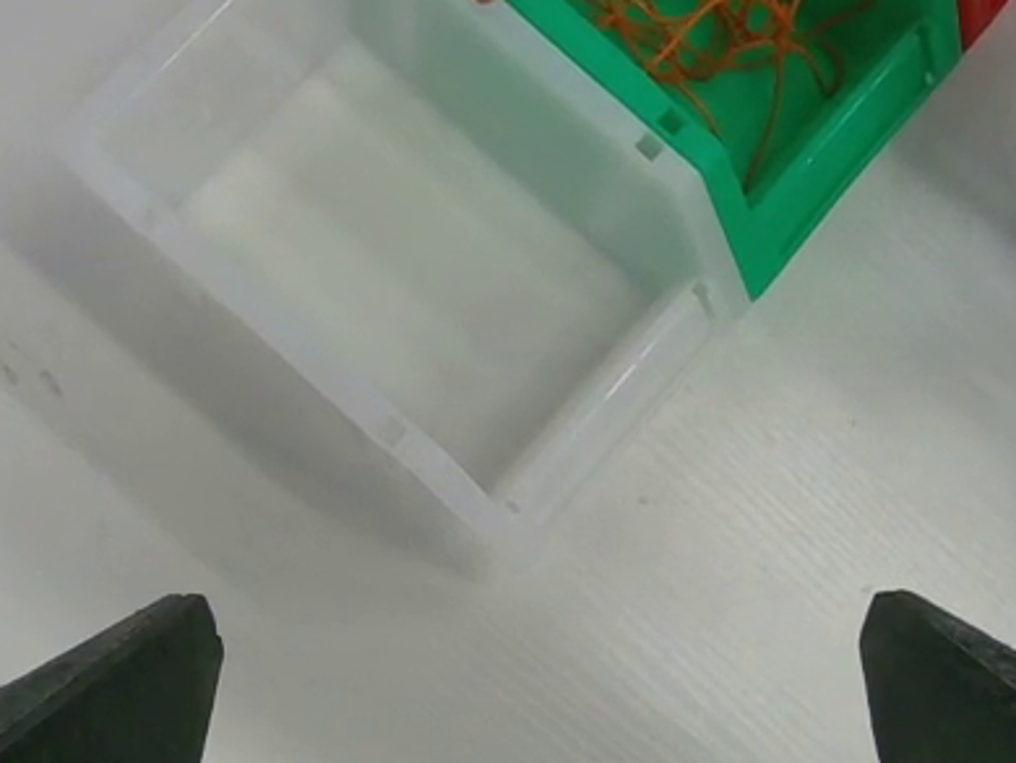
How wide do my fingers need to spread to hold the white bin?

Something like 11.7 centimetres.

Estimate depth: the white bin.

It's about 39.3 centimetres away.

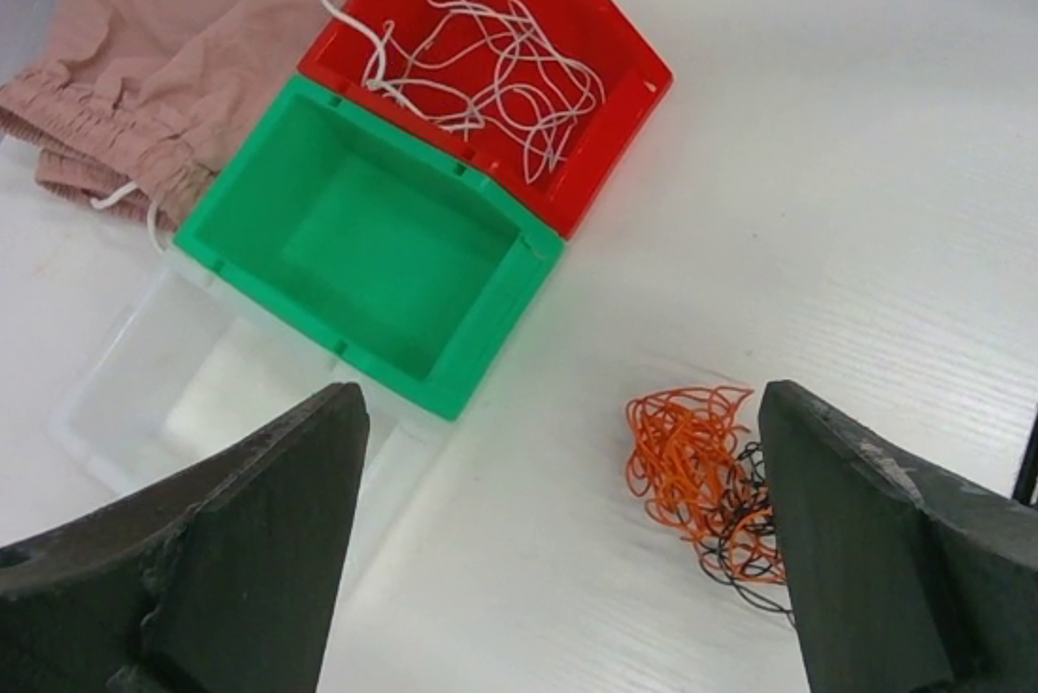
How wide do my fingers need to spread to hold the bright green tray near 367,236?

Something like 11.8 centimetres.

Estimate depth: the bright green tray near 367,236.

It's about 52.0 centimetres away.

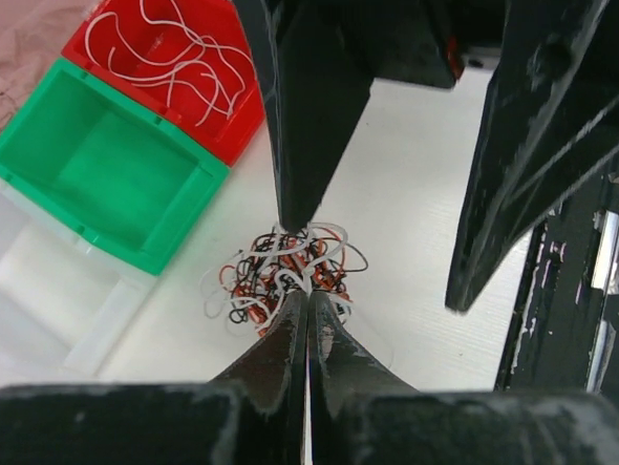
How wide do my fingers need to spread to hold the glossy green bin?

Something like 11.7 centimetres.

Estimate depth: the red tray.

It's about 48.4 centimetres away.

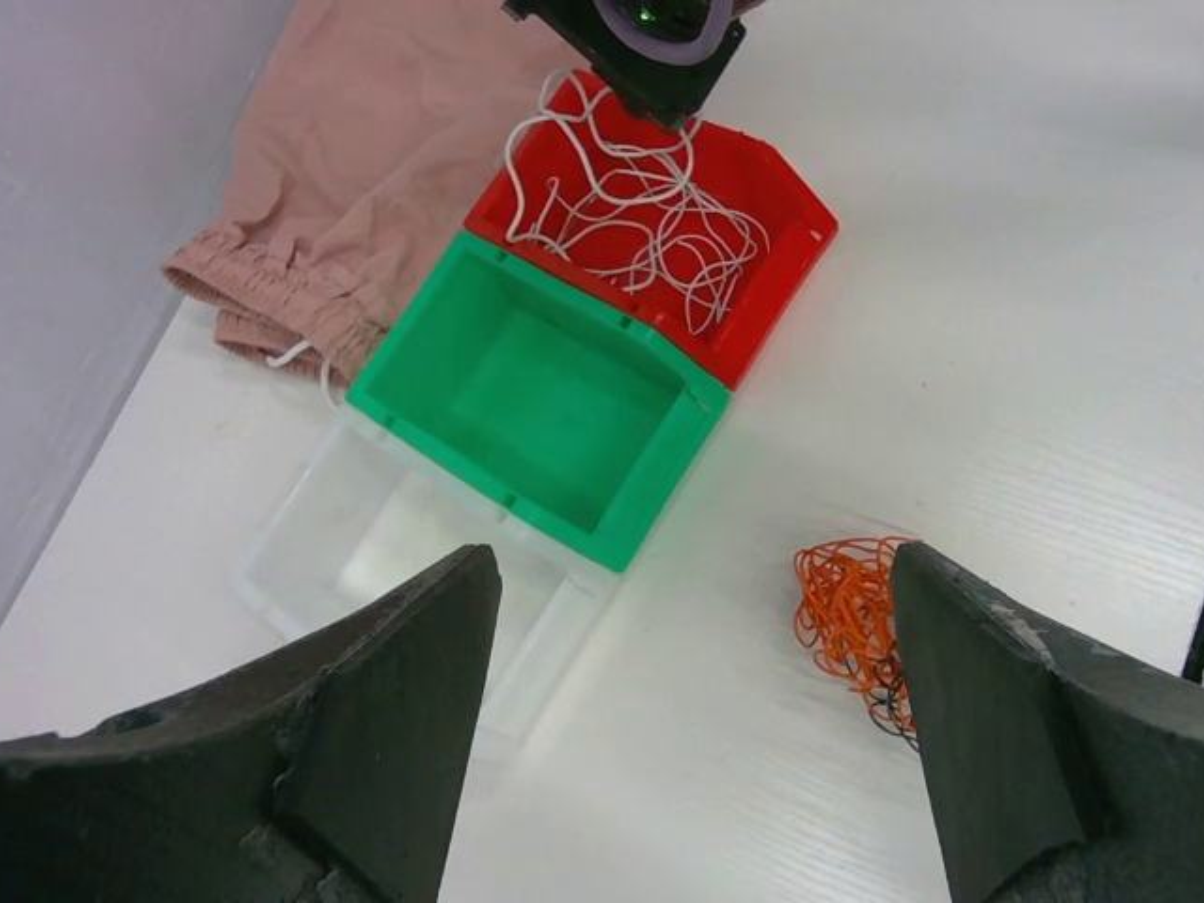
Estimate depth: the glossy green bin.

It's about 52.0 centimetres away.

